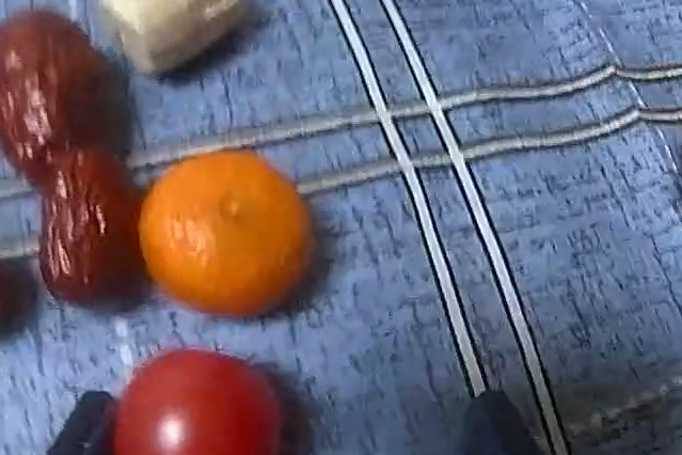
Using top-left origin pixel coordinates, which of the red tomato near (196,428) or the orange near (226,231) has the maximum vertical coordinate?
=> the red tomato
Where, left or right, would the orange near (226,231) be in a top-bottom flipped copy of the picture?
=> left
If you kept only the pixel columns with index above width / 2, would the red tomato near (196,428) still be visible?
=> no
